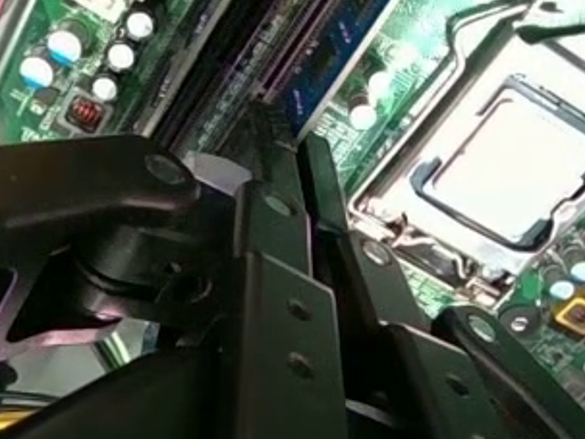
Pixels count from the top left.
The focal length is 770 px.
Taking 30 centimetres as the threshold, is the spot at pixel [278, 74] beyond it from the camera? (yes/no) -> No.
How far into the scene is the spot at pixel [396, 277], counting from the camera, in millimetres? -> 131
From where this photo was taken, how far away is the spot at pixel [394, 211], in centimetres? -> 19.9
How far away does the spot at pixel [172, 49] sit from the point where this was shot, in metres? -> 0.168
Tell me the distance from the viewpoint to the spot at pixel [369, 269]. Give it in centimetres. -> 12.8
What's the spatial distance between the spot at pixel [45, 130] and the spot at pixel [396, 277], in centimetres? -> 10.5
